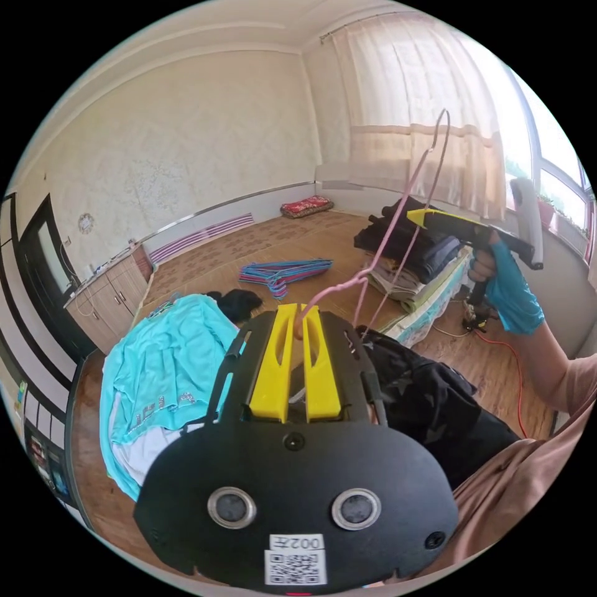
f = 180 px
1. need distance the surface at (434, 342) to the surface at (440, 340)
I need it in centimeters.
roughly 8 centimeters
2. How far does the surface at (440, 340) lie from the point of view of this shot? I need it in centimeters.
roughly 108 centimeters
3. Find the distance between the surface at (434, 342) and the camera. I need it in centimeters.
roughly 106 centimeters
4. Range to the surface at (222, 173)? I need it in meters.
roughly 1.64 meters
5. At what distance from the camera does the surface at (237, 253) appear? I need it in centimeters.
roughly 139 centimeters
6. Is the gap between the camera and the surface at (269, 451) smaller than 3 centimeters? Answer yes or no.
no
